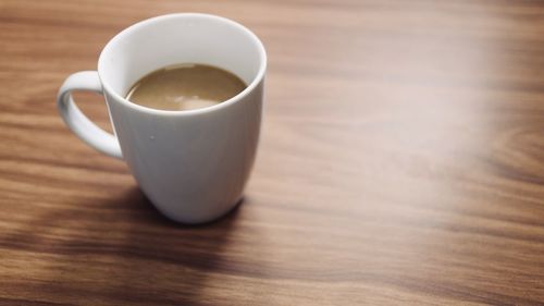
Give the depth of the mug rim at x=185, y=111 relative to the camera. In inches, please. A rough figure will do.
18 in.

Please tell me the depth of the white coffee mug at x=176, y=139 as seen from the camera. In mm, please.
473 mm.

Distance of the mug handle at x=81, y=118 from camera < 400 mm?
Nope.

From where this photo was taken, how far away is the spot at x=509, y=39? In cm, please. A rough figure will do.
65 cm.

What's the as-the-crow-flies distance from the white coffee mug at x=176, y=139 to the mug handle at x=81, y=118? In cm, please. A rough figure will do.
8 cm.

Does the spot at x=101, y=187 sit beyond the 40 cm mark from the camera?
Yep.

